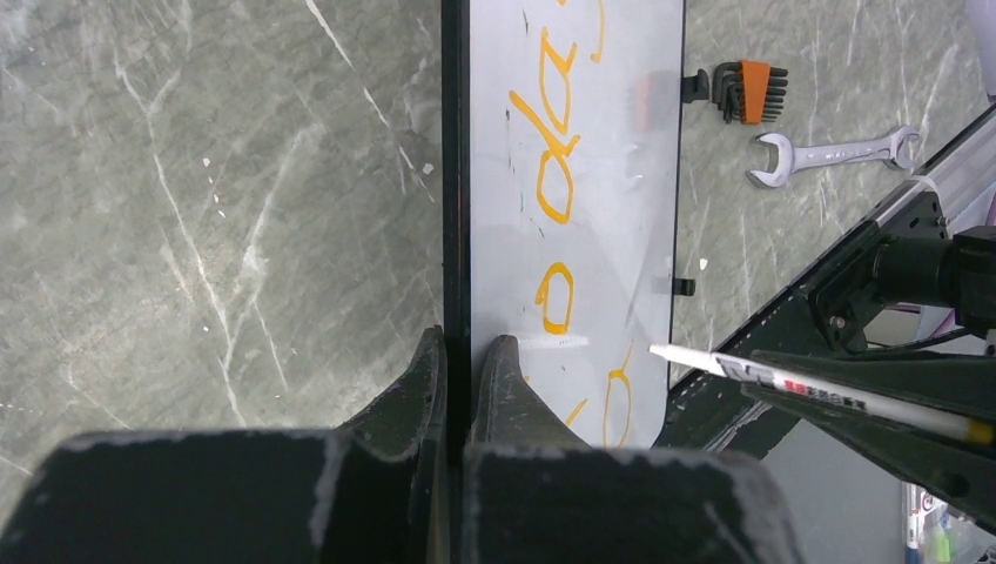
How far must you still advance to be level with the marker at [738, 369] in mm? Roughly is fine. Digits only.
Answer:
35
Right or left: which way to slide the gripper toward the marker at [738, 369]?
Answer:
right
